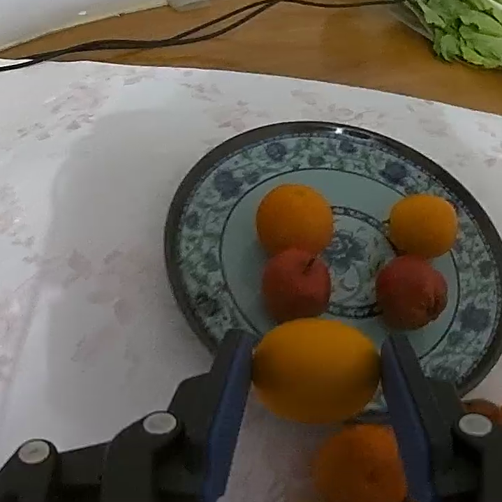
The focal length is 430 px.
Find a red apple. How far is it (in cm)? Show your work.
Pixel: (297, 277)
Endpoints: (262, 289), (329, 277)
Span in the image = √((329 - 262)² + (289 - 277)²) = 68 px
Actual span ≈ 2.7 cm
Distance = focal length × actual span / span in the image = 430 × 2.7 / 68 = 17.1 cm
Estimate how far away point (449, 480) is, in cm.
6.6
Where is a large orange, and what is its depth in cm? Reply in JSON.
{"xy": [316, 371], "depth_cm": 11.2}
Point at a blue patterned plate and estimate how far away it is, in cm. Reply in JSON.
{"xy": [211, 248], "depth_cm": 19.5}
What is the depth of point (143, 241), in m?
0.197
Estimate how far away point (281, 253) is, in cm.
17.3
